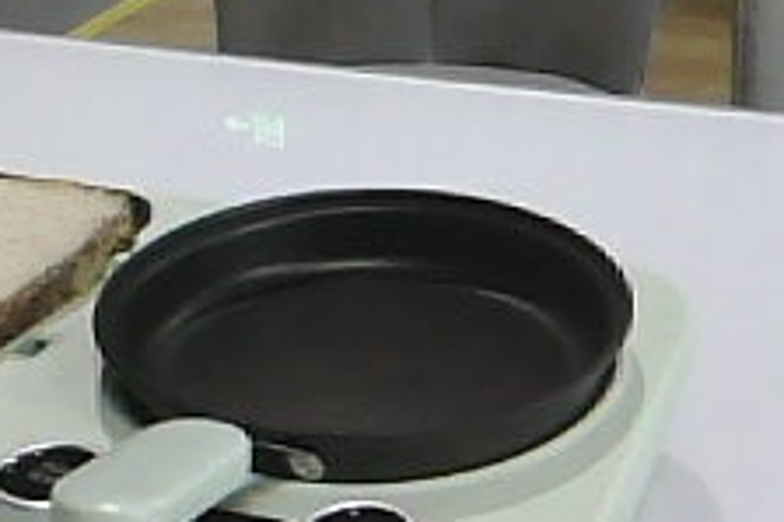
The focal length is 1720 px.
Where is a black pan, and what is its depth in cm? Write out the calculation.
Pixel: (386, 334)
Edges: (96, 334), (624, 334)
Span in pixels = 624 - 96 = 528 px
Physical span ~ 15.9 cm
Depth = focal length * physical span / span in pixels = 1720 * 15.9 / 528 = 51.8 cm
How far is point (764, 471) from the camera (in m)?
0.590
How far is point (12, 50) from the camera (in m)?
0.973
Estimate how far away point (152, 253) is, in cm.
56.1
